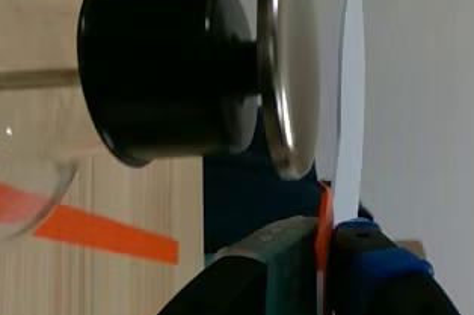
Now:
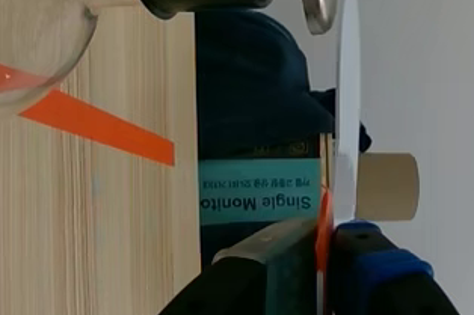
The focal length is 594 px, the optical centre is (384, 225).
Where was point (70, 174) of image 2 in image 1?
[67, 284]
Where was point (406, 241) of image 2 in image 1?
out of view
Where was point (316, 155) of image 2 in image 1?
hidden
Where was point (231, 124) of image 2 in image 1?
[238, 218]
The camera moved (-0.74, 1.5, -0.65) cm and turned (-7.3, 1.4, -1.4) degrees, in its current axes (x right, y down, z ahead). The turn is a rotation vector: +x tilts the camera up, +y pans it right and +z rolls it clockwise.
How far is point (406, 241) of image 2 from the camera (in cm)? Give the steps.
Match in image 1: out of view, so can't triangulate
Depth by eye ~ 134.1 cm
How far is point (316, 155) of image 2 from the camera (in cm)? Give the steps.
Match in image 1: hidden, so can't triangulate
Depth by eye ~ 61.6 cm
